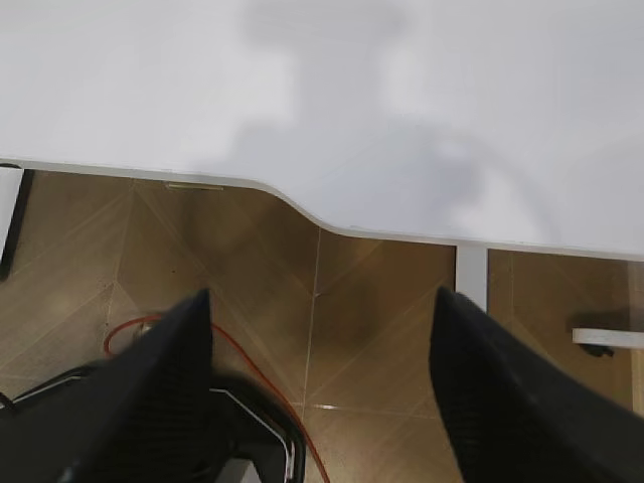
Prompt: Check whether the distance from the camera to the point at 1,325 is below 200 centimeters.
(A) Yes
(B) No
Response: A

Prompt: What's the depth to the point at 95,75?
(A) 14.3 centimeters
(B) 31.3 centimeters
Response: B

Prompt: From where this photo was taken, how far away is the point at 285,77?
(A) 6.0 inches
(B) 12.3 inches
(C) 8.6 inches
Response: B

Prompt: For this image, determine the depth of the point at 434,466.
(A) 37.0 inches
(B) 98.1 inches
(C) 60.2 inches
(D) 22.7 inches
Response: A

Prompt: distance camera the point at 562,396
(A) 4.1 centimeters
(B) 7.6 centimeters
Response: B

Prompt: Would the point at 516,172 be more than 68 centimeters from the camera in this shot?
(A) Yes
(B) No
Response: B

